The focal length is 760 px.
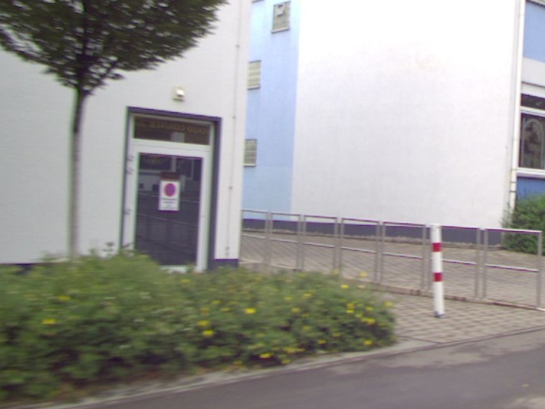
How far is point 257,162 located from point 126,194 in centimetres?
1182

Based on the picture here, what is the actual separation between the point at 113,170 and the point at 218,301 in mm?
6580

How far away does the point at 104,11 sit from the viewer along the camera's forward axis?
8.70 metres

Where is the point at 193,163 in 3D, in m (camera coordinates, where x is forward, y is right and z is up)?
(13.43, -1.31, 0.68)

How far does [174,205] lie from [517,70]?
7976mm

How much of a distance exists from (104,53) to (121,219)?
5.24 meters

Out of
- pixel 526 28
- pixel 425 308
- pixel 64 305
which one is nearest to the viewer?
pixel 64 305

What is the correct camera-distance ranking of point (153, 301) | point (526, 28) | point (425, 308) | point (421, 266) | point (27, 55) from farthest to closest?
point (526, 28) > point (421, 266) > point (425, 308) > point (27, 55) > point (153, 301)

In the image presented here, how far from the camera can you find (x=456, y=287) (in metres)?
10.3

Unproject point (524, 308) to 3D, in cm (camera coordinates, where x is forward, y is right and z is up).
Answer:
(861, 296, -118)

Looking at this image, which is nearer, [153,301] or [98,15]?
[153,301]

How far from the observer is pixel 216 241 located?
44.1ft

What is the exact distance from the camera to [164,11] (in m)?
7.71

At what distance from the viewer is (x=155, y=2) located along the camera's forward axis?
837cm

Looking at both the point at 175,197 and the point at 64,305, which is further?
the point at 175,197

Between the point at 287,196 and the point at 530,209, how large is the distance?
8.98 metres

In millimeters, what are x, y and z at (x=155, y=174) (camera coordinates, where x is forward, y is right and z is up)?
(13035, -1875, 477)

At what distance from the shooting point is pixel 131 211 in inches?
504

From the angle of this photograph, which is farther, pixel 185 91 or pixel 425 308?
pixel 185 91

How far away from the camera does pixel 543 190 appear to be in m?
15.8

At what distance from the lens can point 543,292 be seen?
9.70 metres

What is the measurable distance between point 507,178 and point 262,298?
36.6ft

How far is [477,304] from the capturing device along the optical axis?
9.09 meters
